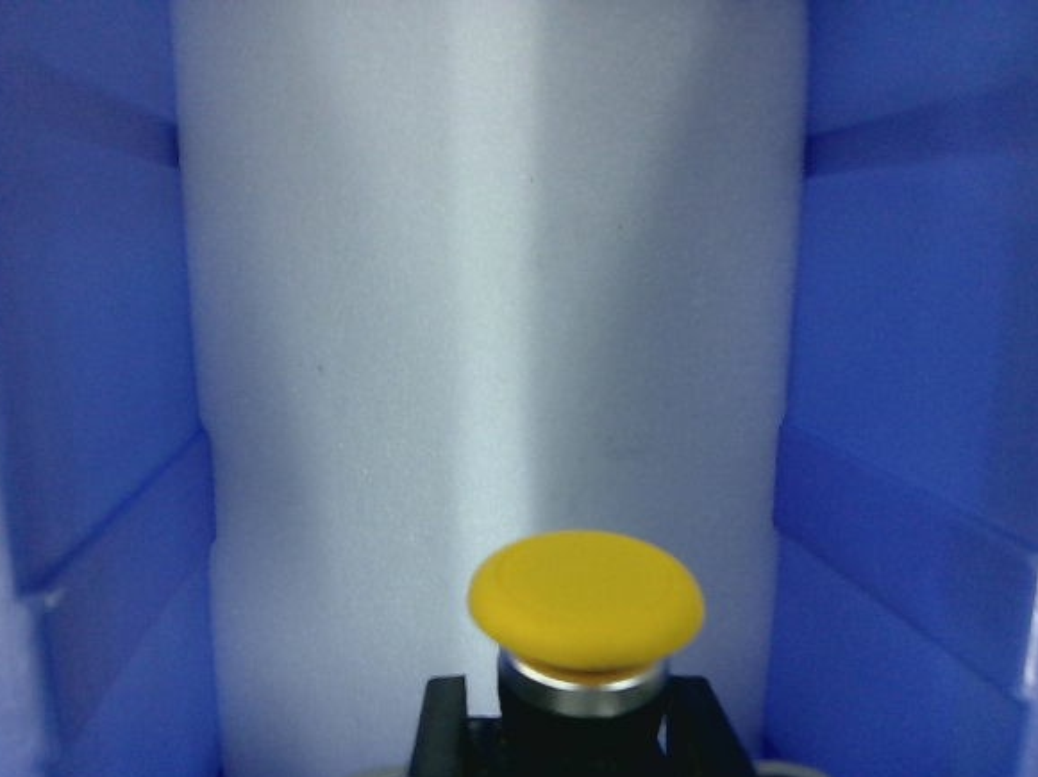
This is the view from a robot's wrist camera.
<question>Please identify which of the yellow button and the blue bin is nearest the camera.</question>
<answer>yellow button</answer>
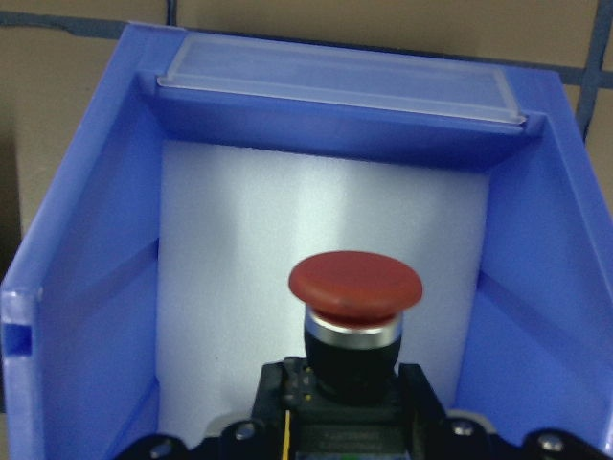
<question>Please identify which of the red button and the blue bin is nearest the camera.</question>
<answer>red button</answer>
